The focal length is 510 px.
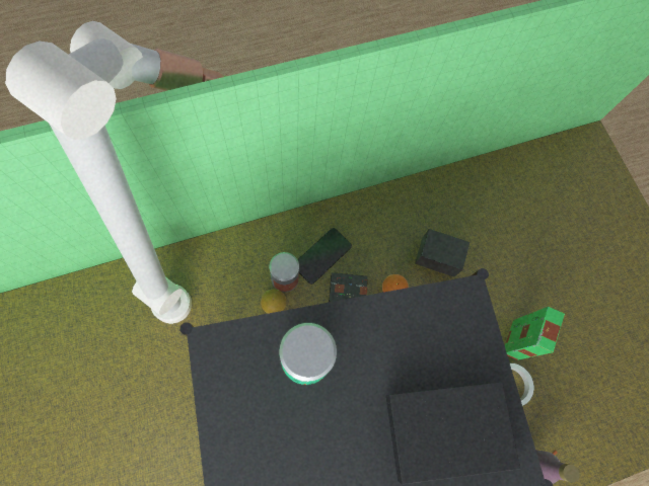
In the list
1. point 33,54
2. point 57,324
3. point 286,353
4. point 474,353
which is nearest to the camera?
point 33,54

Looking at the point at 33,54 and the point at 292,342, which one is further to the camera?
the point at 292,342

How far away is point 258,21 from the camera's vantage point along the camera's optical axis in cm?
240.1

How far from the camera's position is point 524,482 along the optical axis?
719mm

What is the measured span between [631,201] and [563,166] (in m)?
0.20

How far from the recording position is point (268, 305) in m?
1.16

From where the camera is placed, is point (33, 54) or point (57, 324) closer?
point (33, 54)

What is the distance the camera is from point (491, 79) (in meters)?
1.00

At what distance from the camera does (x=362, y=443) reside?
72.2cm

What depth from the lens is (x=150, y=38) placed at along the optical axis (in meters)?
2.34

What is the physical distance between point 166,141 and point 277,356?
0.40 metres

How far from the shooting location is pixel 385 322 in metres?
0.78

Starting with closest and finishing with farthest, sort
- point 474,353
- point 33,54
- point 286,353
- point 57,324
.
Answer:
point 33,54 → point 286,353 → point 474,353 → point 57,324

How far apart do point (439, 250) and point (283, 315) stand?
0.55 metres

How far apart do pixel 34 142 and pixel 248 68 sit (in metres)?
1.72

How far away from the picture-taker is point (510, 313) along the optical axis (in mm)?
1236

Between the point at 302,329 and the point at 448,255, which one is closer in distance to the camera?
the point at 302,329

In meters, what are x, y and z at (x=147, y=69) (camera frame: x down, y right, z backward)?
(-0.262, -0.267, -0.762)

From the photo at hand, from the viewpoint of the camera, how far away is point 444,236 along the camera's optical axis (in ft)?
3.98

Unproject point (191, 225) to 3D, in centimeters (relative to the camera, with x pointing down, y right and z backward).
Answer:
(-4.2, -31.3, -118.7)

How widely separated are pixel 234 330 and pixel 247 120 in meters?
0.35

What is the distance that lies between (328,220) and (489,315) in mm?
577

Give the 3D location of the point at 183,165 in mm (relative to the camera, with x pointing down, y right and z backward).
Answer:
(-142, -258, -923)
